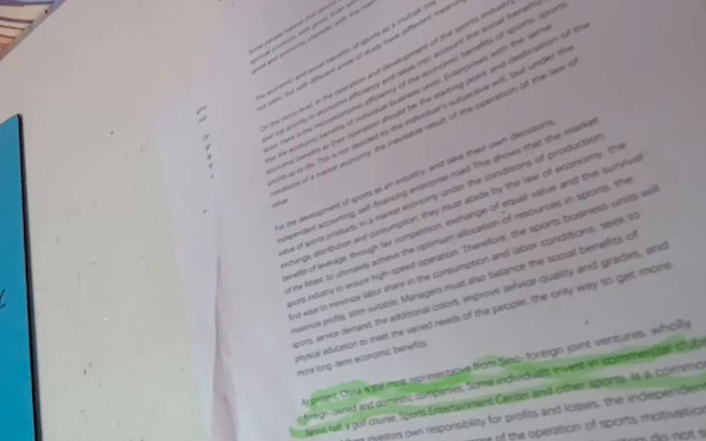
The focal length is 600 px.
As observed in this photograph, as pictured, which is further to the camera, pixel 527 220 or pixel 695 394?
pixel 527 220

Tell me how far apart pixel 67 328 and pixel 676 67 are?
1.060 ft

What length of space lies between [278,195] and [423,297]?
0.299ft

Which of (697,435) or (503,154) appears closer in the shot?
(697,435)

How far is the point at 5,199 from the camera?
415mm

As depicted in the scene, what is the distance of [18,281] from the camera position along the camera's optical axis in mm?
382

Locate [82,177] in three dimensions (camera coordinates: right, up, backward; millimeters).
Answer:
(-187, 29, -392)

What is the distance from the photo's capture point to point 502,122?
0.939 feet

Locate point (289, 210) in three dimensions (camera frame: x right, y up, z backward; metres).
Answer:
(-0.034, 0.005, -0.313)

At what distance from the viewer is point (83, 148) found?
0.40 m

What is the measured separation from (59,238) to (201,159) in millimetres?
125

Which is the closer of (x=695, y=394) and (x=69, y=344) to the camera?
(x=695, y=394)

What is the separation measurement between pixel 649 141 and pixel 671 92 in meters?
0.02

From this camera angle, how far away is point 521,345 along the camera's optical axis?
0.26 metres

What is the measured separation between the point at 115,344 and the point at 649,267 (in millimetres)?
254

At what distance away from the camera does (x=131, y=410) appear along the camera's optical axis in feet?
1.03

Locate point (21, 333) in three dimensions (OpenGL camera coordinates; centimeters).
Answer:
(-22.1, -7.2, -36.3)

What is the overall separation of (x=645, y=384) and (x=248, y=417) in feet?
0.50

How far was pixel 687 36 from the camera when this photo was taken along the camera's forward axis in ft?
0.89

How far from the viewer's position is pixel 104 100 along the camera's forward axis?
15.93 inches

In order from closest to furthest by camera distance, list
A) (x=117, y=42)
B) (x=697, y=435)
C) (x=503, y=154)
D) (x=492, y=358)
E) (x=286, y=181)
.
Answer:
1. (x=697, y=435)
2. (x=492, y=358)
3. (x=503, y=154)
4. (x=286, y=181)
5. (x=117, y=42)

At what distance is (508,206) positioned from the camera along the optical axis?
0.899 ft

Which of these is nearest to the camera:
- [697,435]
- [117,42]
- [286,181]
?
[697,435]
